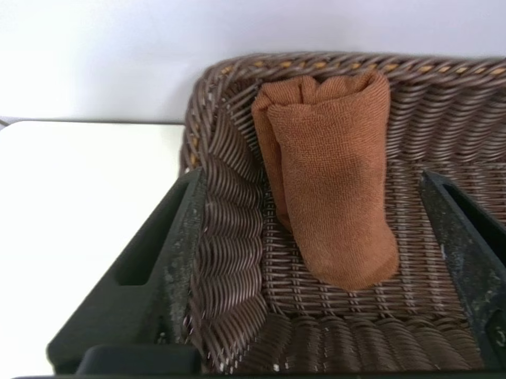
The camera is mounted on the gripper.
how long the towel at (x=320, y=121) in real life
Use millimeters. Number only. 127
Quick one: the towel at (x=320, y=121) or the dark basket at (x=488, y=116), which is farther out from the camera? dark basket
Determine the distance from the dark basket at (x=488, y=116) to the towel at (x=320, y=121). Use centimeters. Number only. 13.9
